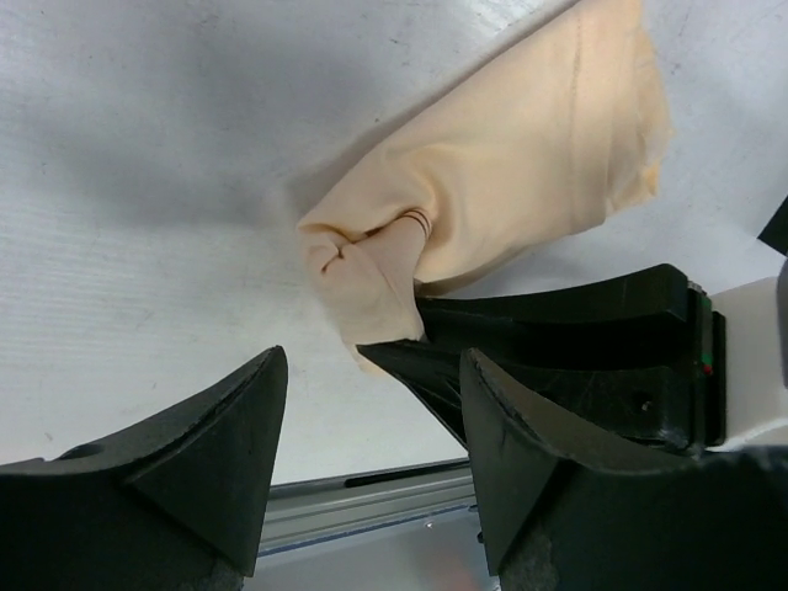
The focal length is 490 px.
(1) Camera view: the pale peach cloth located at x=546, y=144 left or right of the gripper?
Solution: Right
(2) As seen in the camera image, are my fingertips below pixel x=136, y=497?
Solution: No
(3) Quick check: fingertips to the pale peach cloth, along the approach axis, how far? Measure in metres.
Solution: 0.102m
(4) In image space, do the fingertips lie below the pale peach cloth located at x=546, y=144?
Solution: Yes
